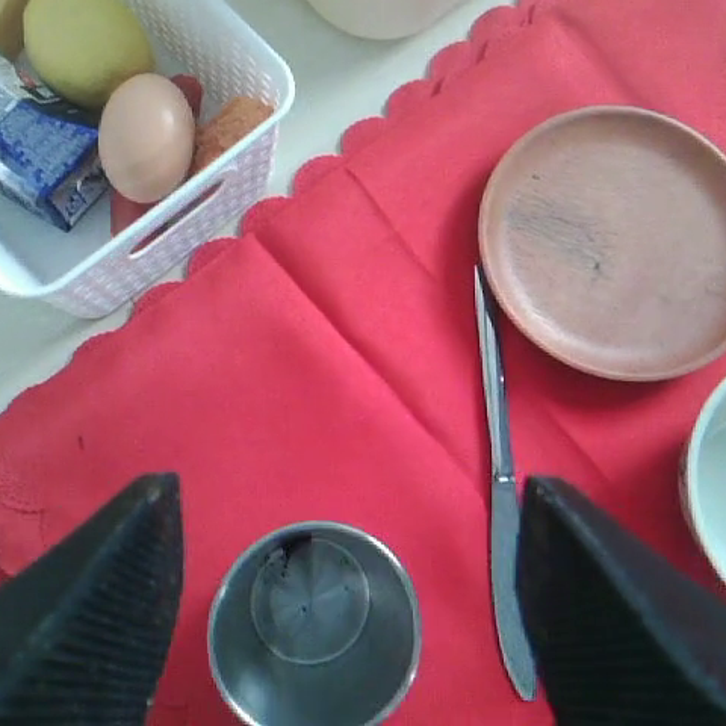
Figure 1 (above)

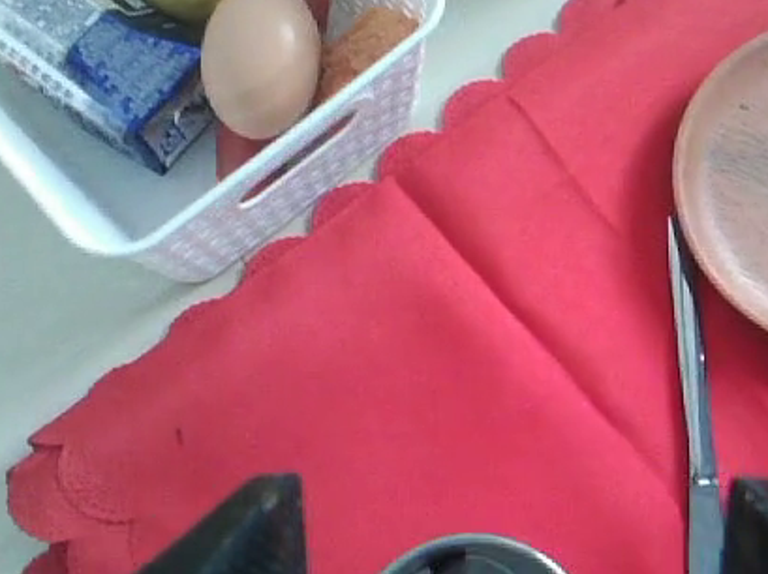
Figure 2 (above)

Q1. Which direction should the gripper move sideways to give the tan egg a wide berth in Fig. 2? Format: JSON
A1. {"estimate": "right"}

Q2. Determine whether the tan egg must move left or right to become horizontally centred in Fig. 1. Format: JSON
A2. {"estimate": "right"}

